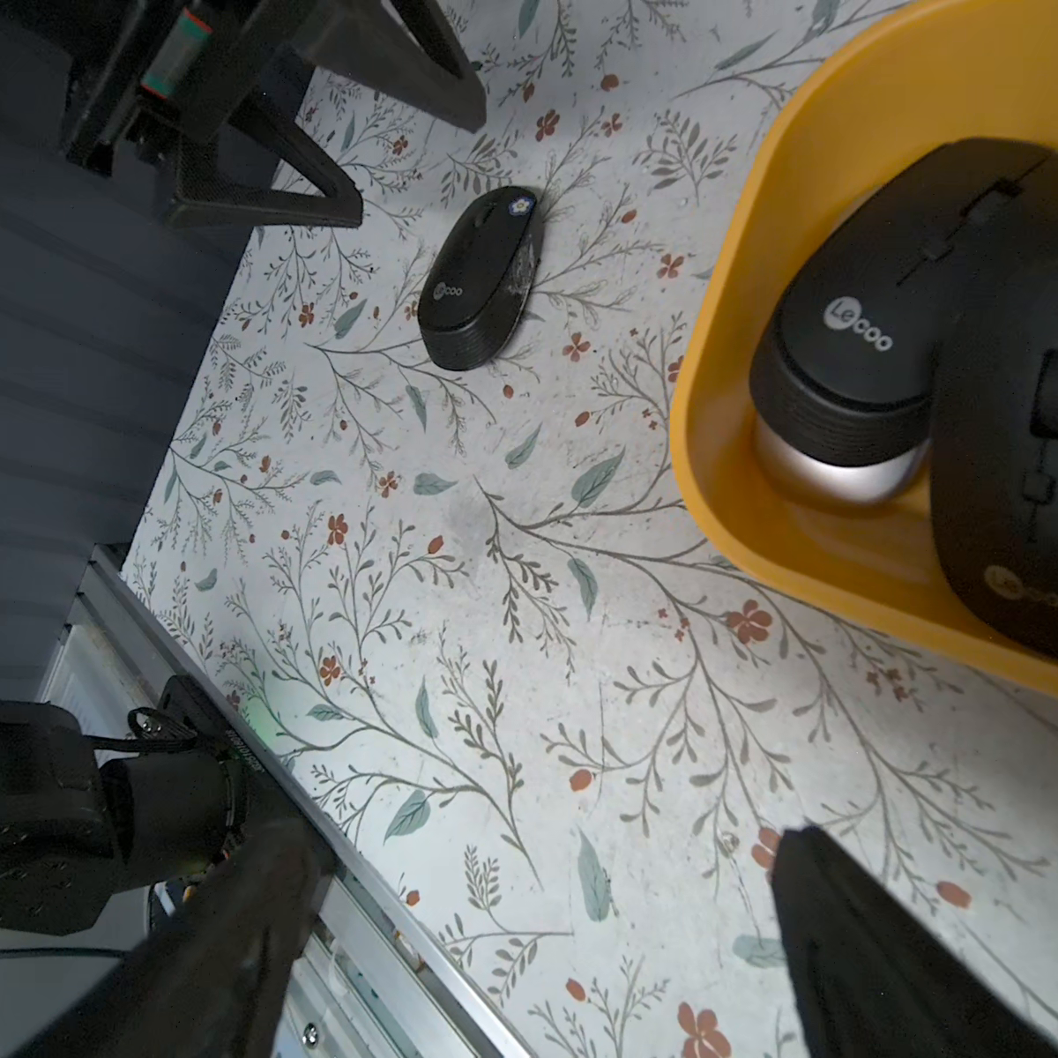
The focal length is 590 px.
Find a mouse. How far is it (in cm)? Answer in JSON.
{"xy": [480, 279], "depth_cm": 30.2}
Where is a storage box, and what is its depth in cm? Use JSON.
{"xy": [714, 366], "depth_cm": 19.2}
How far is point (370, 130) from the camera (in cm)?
44.0
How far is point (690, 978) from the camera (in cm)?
20.9
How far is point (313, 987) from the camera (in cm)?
29.4
